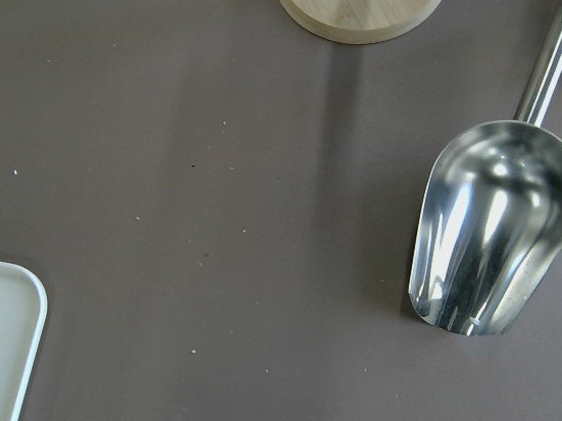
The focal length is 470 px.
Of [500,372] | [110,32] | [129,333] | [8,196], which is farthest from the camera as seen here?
[110,32]

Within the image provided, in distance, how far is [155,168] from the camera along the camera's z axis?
1.246 ft

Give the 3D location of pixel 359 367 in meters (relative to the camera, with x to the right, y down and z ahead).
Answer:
(0.055, 0.111, 0.333)

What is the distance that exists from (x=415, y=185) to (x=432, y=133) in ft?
0.147

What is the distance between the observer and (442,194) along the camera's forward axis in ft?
1.062

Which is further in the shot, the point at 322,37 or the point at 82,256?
the point at 322,37

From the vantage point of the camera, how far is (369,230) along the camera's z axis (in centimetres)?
35.6

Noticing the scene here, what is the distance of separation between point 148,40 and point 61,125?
0.104m

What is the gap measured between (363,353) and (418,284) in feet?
0.207

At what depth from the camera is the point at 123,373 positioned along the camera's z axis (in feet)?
1.128

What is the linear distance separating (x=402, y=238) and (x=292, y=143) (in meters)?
0.113

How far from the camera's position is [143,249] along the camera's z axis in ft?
1.197

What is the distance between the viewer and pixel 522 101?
324 millimetres

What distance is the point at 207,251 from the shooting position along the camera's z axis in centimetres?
36.1

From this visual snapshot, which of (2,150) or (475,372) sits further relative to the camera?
(2,150)

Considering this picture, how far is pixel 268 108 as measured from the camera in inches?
15.16

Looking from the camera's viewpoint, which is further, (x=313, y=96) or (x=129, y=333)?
(x=313, y=96)

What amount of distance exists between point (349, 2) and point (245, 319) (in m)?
0.268

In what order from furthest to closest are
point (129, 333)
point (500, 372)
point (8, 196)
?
point (8, 196), point (129, 333), point (500, 372)

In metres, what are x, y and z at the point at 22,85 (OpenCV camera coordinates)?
(-0.224, -0.109, 0.407)

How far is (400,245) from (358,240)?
3.1 cm

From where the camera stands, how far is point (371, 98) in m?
0.381

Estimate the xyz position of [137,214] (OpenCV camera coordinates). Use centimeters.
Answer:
(-11.4, 0.3, 37.2)
